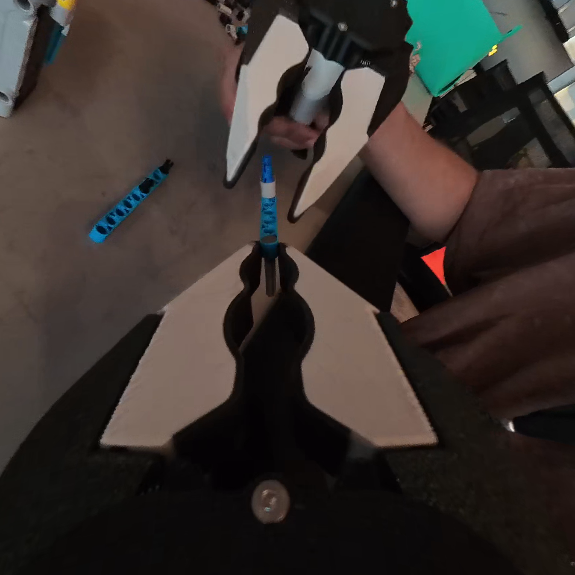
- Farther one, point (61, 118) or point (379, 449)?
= point (61, 118)
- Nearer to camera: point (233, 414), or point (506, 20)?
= point (233, 414)
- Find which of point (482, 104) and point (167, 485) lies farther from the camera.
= point (482, 104)
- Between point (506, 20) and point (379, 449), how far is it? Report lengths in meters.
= 7.028
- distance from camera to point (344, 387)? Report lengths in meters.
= 0.075
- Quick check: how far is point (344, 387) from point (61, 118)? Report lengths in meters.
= 0.211
